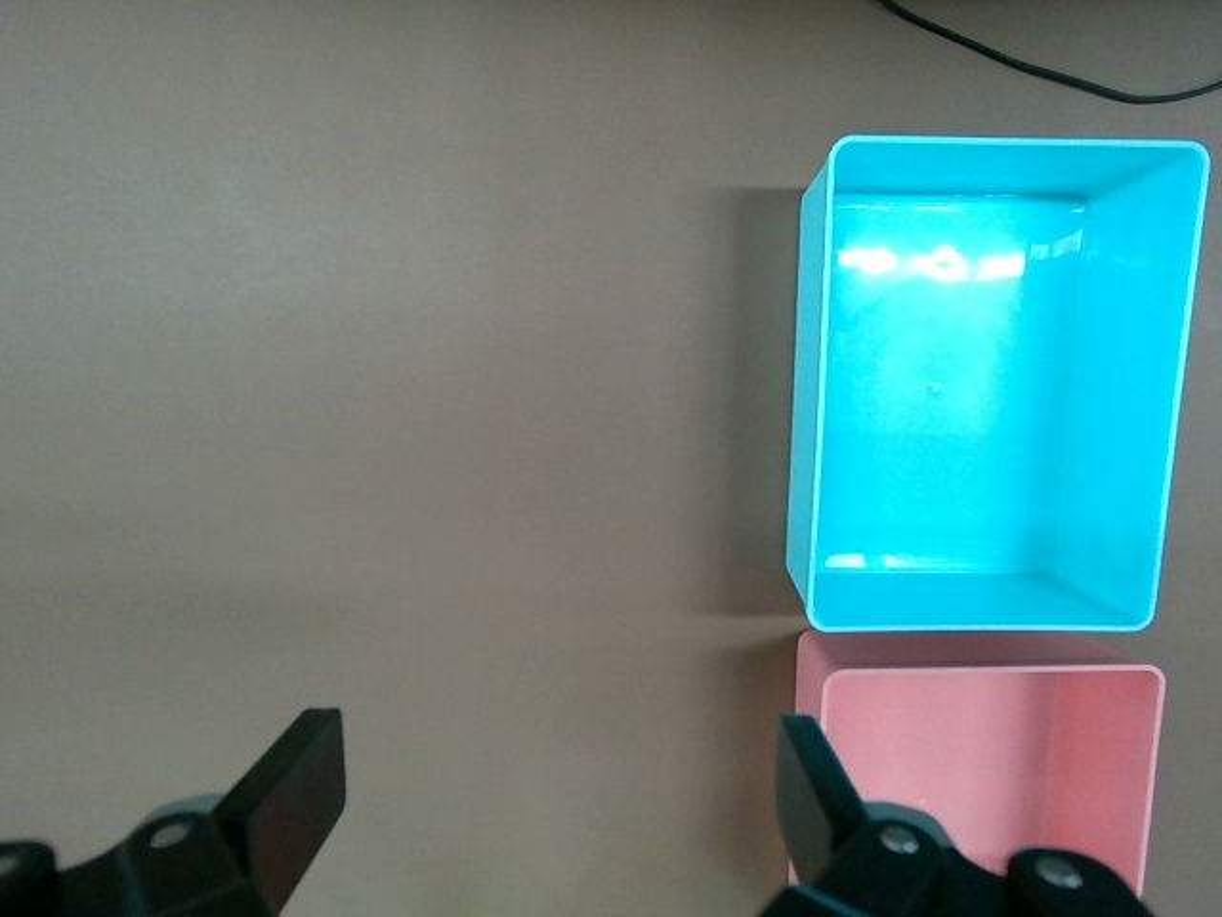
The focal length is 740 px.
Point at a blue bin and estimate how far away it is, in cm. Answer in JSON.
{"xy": [995, 287], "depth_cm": 56.5}
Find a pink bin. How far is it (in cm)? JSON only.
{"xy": [1020, 736], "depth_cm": 61.6}
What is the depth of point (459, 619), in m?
0.595
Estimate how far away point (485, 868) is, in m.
0.627
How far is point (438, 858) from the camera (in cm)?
62.5
